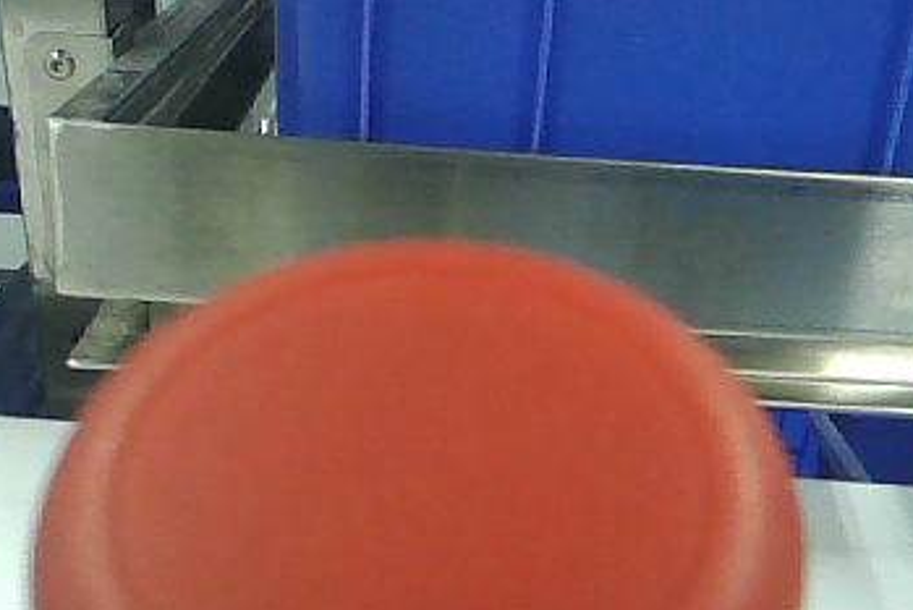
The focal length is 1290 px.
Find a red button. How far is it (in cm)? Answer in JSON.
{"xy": [422, 556], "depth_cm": 7.3}
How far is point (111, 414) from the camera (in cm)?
8.0
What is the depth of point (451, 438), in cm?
7.8
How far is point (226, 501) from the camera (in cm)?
7.5
